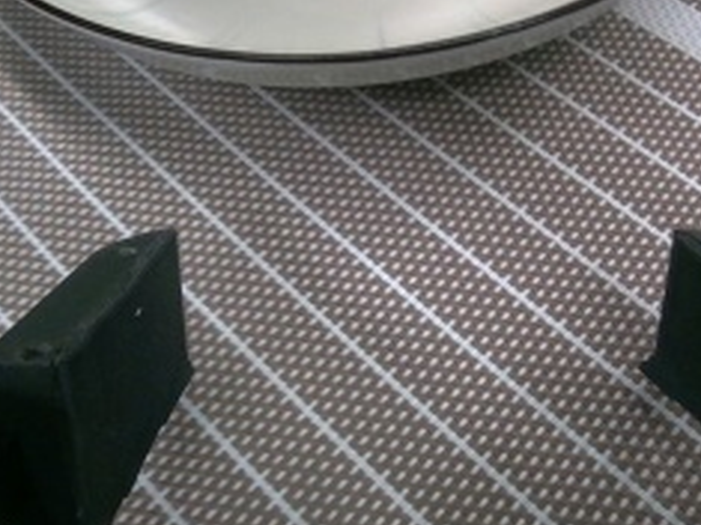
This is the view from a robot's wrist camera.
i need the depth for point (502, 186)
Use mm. The depth is 119mm.
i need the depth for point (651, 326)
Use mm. 108mm.
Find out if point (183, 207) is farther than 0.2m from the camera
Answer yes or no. No
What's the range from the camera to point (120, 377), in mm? That's 74mm.
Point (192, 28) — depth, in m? 0.13m.
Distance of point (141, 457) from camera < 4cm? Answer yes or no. No
